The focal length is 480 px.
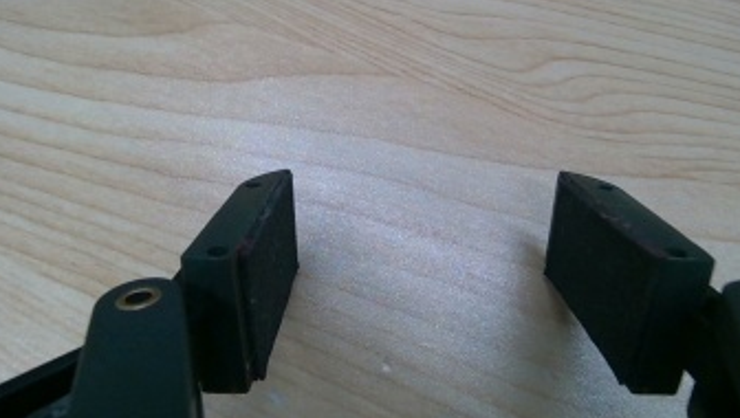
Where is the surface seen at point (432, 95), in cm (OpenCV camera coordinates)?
(1.8, -3.2, 13.3)

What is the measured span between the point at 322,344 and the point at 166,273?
4.0 cm

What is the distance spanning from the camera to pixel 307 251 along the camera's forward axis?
11.4 centimetres

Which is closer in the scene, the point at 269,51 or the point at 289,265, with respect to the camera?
the point at 289,265

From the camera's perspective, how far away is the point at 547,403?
9.9 cm

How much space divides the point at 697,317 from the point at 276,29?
12.8 centimetres

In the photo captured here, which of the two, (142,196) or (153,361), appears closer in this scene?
(153,361)

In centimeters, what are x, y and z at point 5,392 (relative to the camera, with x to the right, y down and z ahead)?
(-4.5, 2.3, 6.1)

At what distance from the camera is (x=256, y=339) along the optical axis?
0.07 metres

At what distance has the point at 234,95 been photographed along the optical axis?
5.24 inches

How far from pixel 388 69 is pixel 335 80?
0.051 ft

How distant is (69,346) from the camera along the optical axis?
0.11m

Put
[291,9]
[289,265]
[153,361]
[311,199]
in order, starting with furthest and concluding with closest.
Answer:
1. [291,9]
2. [311,199]
3. [289,265]
4. [153,361]

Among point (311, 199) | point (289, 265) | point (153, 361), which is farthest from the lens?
point (311, 199)

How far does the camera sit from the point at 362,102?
13.2cm

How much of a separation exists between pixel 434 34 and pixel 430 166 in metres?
0.05

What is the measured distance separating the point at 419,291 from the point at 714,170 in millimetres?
86

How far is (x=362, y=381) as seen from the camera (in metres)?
0.10

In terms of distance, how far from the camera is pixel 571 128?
5.05 inches

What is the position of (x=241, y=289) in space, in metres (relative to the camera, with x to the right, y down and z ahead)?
(-0.018, 0.011, 0.067)

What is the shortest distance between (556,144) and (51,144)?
0.13 metres

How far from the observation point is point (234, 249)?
6.7cm

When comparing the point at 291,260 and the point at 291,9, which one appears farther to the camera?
the point at 291,9
